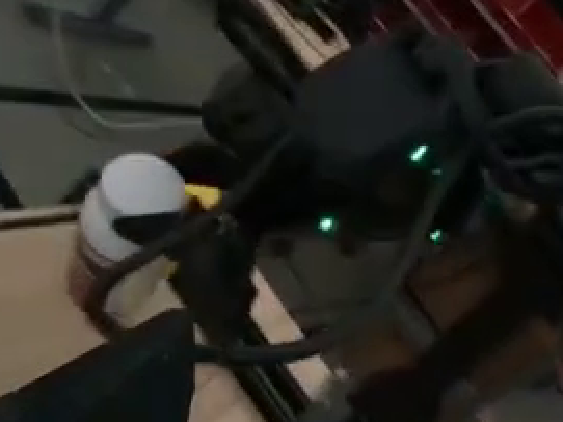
Estimate the camera's range to the point at <30, 319>. (in inches)
The camera depth at the point at <30, 319> is 22.6 inches.
depth from camera for the point at <516, 36>
(in inches)
The camera is separated from the point at <516, 36> by 158.1 inches.
Can you tell how far the point at <260, 127> is from the camera? (in inches)
The z-distance from the camera to the point at <260, 127> is 13.1 inches.
Camera-to-point at <102, 244> range? (in inches)
The camera is separated from the point at <102, 244> by 16.8 inches.
Depth reading at the point at <140, 333>? (in inches)
The point at <140, 333> lies at roughly 3.8 inches from the camera.
